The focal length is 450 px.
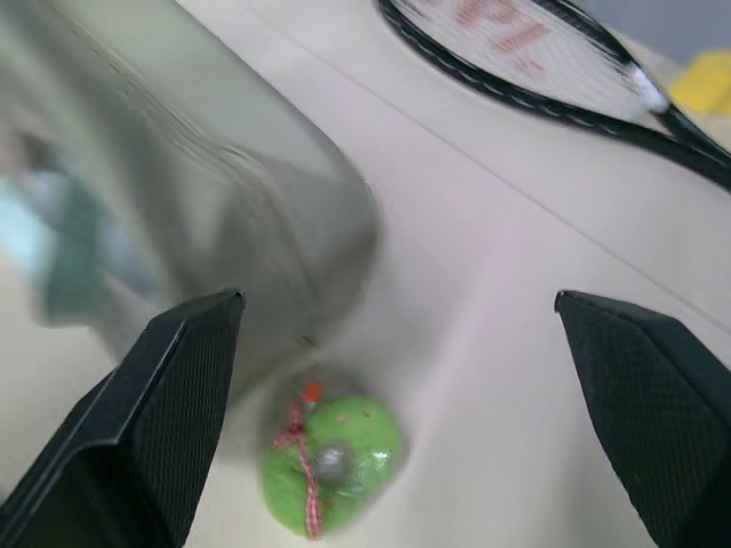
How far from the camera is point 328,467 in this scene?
0.202m

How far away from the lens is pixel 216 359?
0.277ft

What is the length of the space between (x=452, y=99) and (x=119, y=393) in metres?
0.439

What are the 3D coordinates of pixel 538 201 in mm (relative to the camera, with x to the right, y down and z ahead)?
(152, -61, 382)

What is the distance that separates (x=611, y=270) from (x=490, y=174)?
0.125m

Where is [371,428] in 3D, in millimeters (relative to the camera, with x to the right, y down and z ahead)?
(6, 74, 216)

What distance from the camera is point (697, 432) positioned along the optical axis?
0.061 metres

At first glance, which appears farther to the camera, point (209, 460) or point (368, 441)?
point (368, 441)

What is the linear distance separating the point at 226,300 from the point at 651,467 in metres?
0.080

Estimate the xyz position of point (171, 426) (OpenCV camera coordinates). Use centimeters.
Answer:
(-2.8, 2.3, 6.6)

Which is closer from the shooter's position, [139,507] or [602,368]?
[139,507]

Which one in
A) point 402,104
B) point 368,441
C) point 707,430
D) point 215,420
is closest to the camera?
point 707,430

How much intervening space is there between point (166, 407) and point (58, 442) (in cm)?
1.3

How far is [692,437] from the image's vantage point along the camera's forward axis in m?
0.062

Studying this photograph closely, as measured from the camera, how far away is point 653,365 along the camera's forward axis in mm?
70

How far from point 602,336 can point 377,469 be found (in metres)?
0.154

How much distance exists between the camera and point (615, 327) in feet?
0.265

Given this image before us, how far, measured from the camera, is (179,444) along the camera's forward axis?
0.223 ft

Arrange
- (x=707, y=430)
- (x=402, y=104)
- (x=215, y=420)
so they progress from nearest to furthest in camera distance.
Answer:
(x=707, y=430) < (x=215, y=420) < (x=402, y=104)

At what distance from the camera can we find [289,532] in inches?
7.91

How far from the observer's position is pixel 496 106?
17.55 inches

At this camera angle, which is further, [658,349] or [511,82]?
[511,82]
